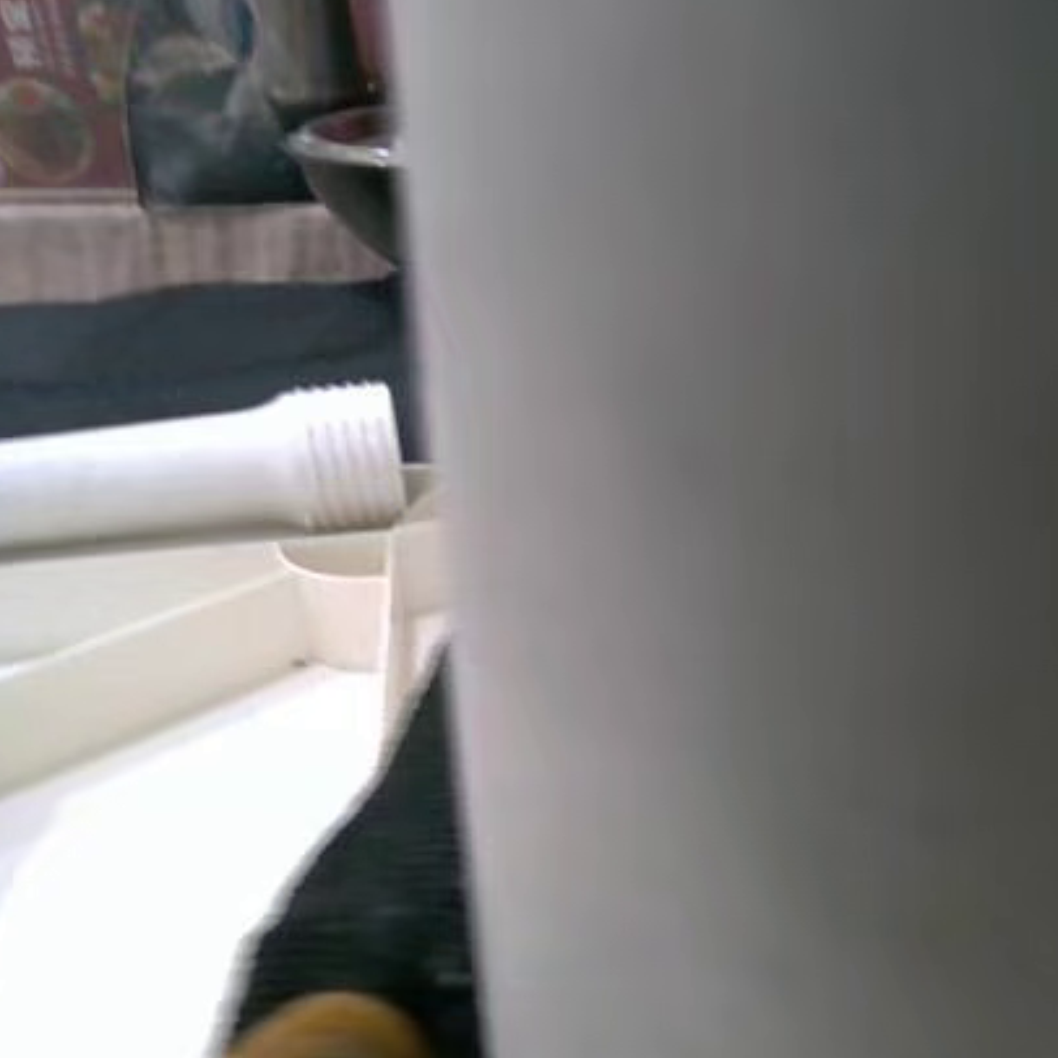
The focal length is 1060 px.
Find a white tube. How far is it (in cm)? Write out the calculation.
Pixel: (306, 459)
Endpoints: (115, 427), (126, 541)
Apparent size = √((126 − 115)² + (541 − 427)²) = 115 px
Real size ≈ 3.8 cm
Distance from the camera = focal length × real size ÷ apparent size = 1060 × 3.8 ÷ 115 = 35.0 cm
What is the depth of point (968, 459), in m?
0.05
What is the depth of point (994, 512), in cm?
4.9
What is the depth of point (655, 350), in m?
0.05
